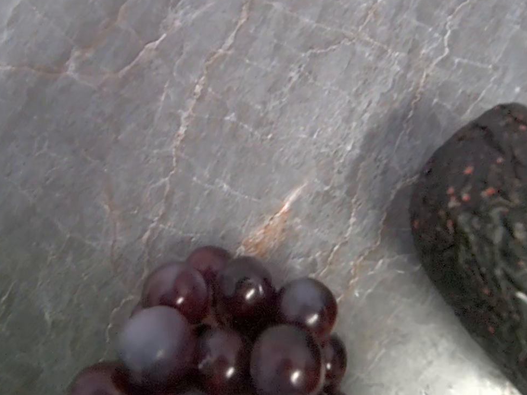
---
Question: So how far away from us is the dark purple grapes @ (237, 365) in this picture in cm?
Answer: Maybe 8.6 cm.

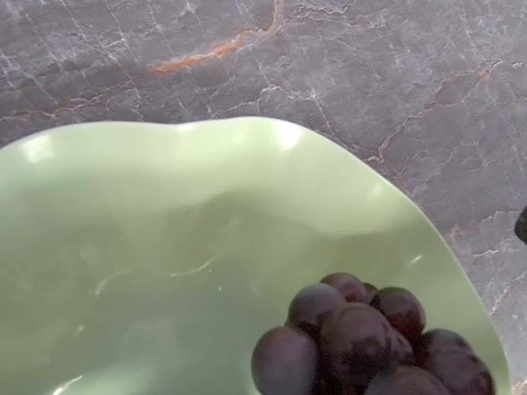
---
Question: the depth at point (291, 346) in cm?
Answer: Estimated at 8.6 cm.

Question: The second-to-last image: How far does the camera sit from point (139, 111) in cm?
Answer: 14.7 cm, roughly.

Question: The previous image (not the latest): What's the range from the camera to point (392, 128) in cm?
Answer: Roughly 13.5 cm.

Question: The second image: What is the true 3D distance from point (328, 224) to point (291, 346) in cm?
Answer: Around 6.7 cm.

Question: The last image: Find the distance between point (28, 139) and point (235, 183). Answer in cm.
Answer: About 6.3 cm.

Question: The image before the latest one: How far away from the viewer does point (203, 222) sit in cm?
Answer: It's 13.7 cm away.

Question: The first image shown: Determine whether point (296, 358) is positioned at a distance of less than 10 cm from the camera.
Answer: yes

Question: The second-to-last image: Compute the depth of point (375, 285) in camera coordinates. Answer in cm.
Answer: The camera is 12.6 cm from point (375, 285).

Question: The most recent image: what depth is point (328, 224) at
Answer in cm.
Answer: Close to 14.5 cm.

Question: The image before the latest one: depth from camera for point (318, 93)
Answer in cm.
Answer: Around 14.0 cm.

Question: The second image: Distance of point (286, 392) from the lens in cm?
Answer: Depth: 8.3 cm.

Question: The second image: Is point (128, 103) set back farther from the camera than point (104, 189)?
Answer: yes

